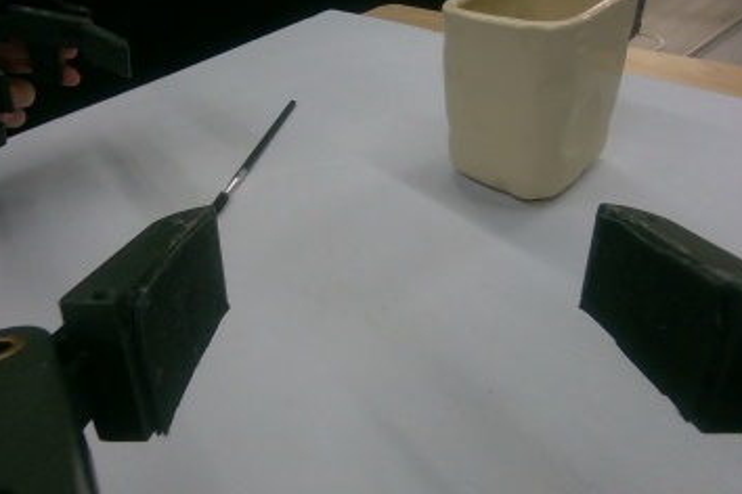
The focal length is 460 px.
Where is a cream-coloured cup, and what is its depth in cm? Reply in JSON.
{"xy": [535, 42], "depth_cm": 21.2}
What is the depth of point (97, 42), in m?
0.307
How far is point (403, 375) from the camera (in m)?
0.208
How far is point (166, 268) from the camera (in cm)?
7.7
